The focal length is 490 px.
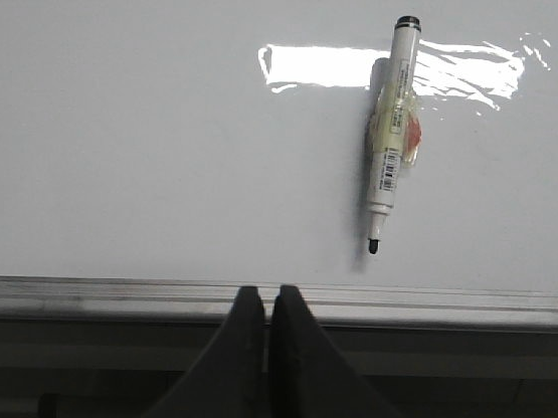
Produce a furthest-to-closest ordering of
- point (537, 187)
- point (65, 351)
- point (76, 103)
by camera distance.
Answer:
point (537, 187)
point (76, 103)
point (65, 351)

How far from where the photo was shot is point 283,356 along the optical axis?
8.8cm

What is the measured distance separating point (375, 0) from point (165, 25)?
0.441 ft

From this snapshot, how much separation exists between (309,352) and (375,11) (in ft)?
0.916

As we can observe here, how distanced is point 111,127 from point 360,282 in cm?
16.8

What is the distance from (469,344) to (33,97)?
0.925ft

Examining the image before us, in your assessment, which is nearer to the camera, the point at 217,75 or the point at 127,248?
the point at 127,248

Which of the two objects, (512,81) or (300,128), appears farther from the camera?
(512,81)

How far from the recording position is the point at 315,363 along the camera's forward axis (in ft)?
0.271

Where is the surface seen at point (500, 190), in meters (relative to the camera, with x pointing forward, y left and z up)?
(0.304, -0.134, 0.012)

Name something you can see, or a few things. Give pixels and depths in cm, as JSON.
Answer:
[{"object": "marker", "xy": [392, 151], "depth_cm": 27.3}]

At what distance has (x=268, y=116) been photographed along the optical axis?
29.5 cm

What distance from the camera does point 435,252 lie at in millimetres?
292

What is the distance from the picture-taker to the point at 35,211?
27.1 centimetres

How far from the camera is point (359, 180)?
0.295 m

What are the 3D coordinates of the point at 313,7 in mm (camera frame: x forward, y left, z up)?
(309, -22, 128)

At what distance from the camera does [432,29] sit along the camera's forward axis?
12.45 inches

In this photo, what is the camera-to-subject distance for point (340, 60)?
306 mm
